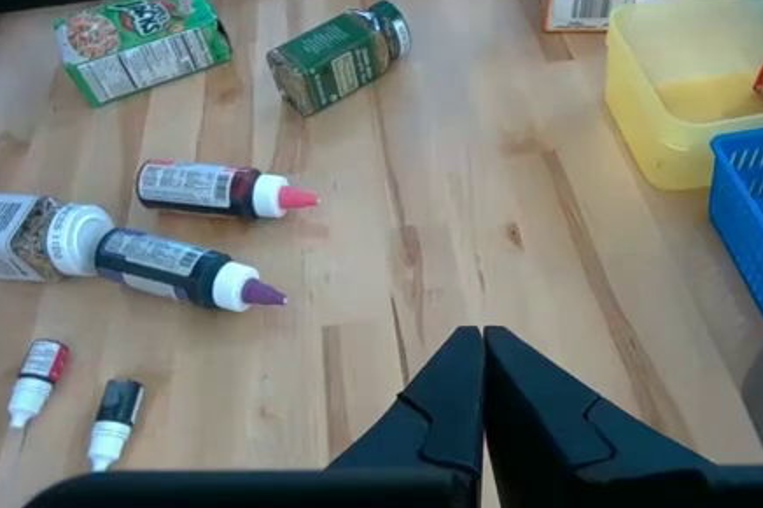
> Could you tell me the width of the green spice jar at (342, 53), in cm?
5.1cm
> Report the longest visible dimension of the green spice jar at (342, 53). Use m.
0.113m
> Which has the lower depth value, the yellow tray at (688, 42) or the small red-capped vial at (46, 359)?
the small red-capped vial
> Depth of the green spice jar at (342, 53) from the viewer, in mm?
428mm
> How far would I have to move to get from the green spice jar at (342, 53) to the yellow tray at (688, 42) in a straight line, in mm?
256mm
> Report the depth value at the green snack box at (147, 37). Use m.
0.452m
